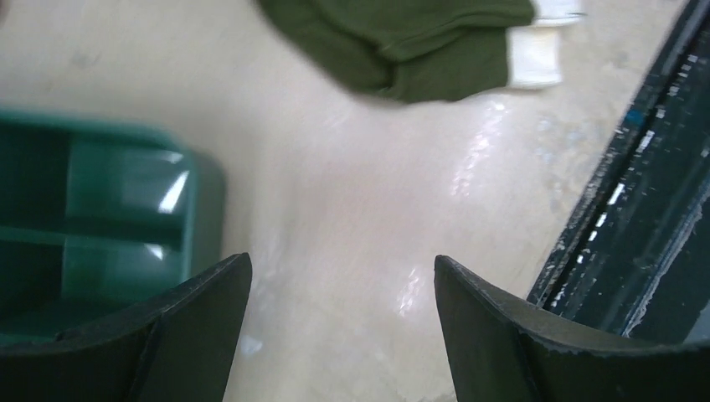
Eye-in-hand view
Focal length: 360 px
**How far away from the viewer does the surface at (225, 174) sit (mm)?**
Somewhere near 259 millimeters.

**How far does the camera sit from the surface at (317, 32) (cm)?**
It's about 25.1 centimeters away.

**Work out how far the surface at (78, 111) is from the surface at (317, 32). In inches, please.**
I get 6.9 inches.

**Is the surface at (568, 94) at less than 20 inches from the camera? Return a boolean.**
true

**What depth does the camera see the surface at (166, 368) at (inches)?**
Roughly 3.2 inches from the viewpoint.

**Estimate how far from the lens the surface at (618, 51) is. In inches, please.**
It's 10.7 inches away.

